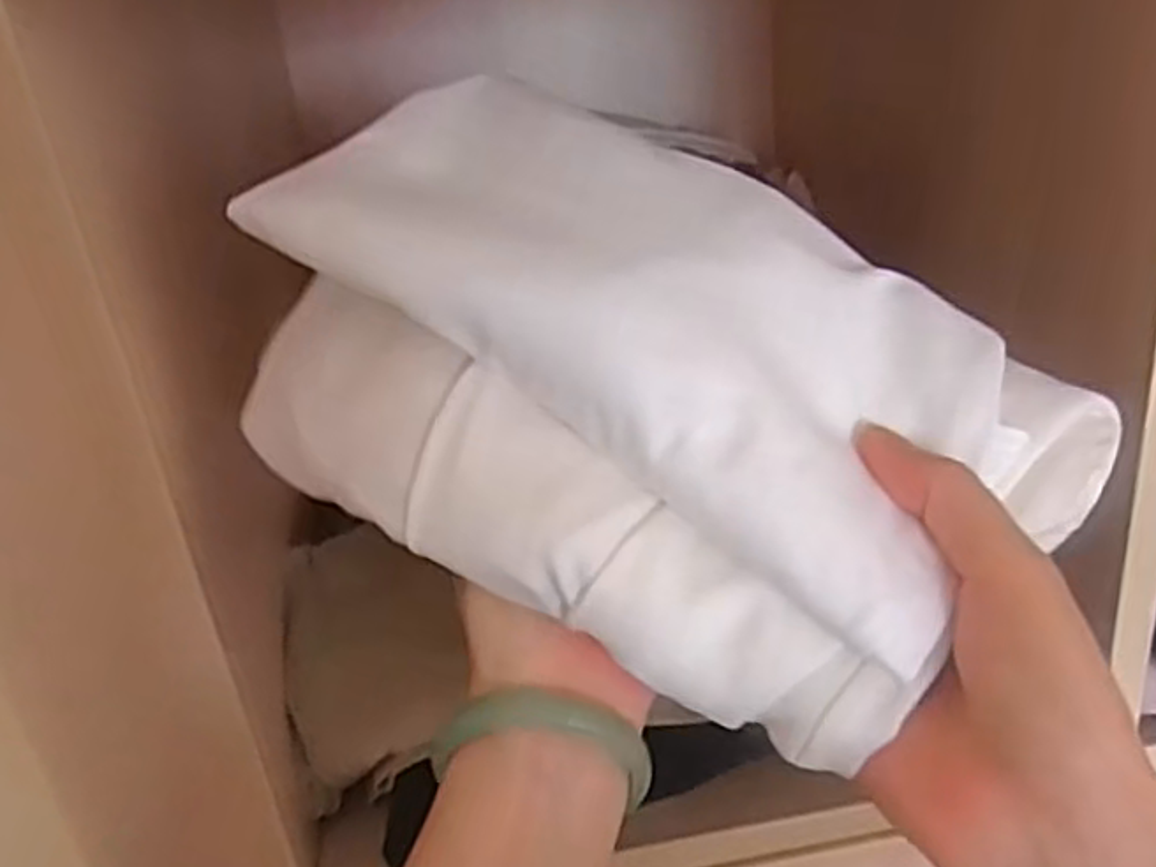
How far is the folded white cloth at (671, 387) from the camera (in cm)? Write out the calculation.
Endpoints: (226, 208), (949, 618)
Physical span ≈ 26.1 cm
Span in the image = √((949 − 226)² + (618 − 208)²) = 831 px
Focal length ≈ 1060 px
Depth = focal length × physical span / span in the image = 1060 × 26.1 / 831 = 33.3 cm
